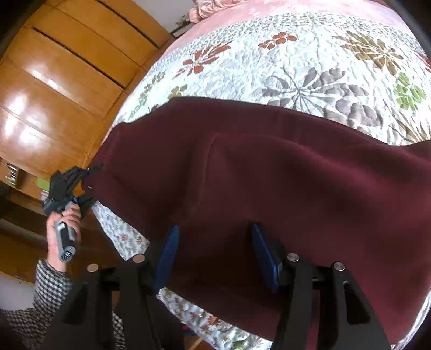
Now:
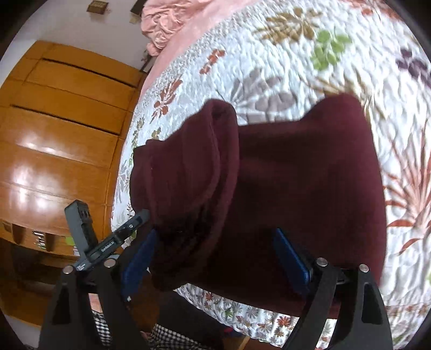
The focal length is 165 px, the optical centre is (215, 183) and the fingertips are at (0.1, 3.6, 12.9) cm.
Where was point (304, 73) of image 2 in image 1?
[388, 101]
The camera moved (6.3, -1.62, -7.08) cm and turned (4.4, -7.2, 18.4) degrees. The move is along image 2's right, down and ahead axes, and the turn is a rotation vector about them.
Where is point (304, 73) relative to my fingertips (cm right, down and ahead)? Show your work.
Same point in image 1: (388, 101)
Lens distortion: too large to triangulate
Estimated depth ≈ 14.4 cm
Right of the camera ≈ 10.8 cm
Down from the camera ≈ -13.3 cm
From the fingertips = (right, down, depth) − fingertips = (10.8, -13.3, 14.4) − (0.1, 3.6, 12.9) = (10.7, -16.9, 1.5) cm
If I closed now, would that point be between the fingertips? no
